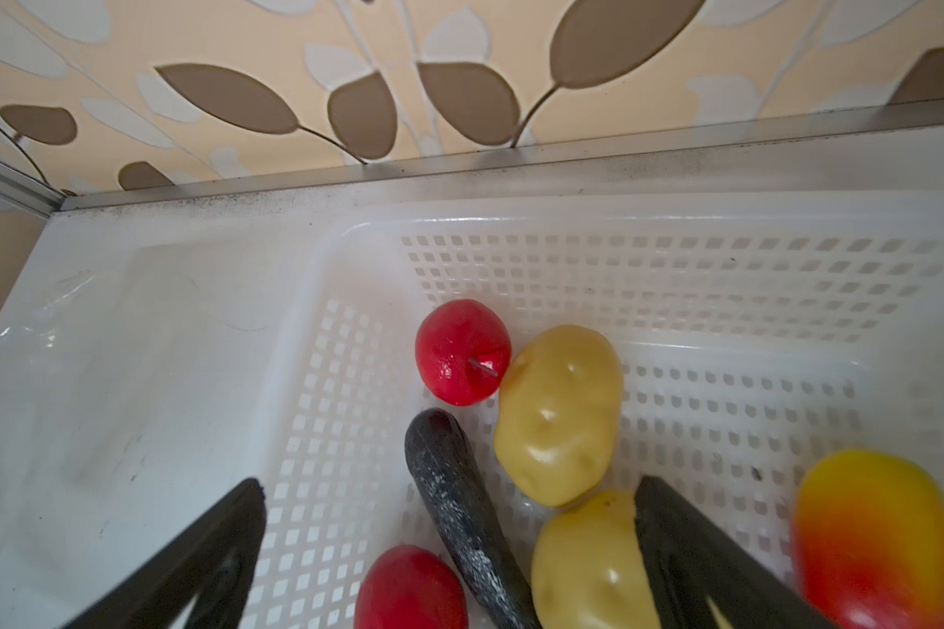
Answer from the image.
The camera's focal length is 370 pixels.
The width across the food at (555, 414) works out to 6.3 cm.
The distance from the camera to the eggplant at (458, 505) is 20.9 cm.
